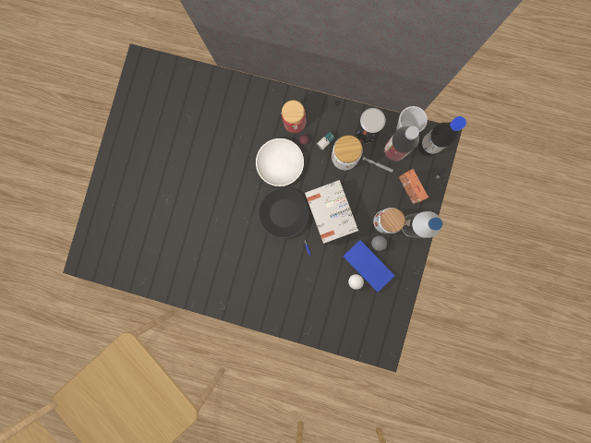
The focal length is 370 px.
Question: Could you tell me how far apart the jar located at (294, 116) and the box located at (368, 266) really are?
A. 46.8 cm
B. 84.9 cm
C. 25.8 cm
D. 153.9 cm
Answer: A

Question: Along the viewing direction, how far away is the bottle located at (422, 224)?
A. 52.9 cm
B. 90.8 cm
C. 155.9 cm
Answer: B

Question: What's the z-distance of the point at (500, 116) from the camera?
A. 182.3 cm
B. 90.2 cm
C. 44.7 cm
Answer: A

Question: Tell me how far into the scene the can located at (369, 125) sits, measured from the camera.
A. 21.2 cm
B. 45.3 cm
C. 97.1 cm
Answer: C

